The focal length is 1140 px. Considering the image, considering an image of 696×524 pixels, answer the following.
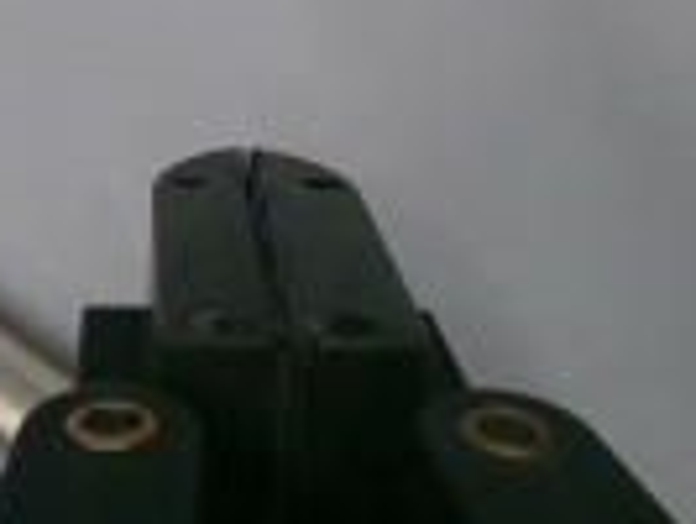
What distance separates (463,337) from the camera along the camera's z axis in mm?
135

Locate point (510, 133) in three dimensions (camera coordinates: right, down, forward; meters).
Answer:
(0.019, -0.015, 0.141)

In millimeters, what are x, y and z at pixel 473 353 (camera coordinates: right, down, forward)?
(13, 10, 135)

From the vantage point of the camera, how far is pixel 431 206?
0.138 metres

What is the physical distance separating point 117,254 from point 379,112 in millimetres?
36

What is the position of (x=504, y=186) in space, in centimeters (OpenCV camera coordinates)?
(1.8, -0.9, 13.9)

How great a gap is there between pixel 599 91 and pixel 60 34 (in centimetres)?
6.6

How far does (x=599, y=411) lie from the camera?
135 millimetres

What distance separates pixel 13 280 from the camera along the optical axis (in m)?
0.131

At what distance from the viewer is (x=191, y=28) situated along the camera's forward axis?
14.0 centimetres

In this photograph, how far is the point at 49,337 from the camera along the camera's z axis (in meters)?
0.130

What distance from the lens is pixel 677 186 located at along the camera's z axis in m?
0.141

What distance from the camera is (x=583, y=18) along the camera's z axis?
144 mm

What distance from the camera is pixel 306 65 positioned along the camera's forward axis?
5.52 inches
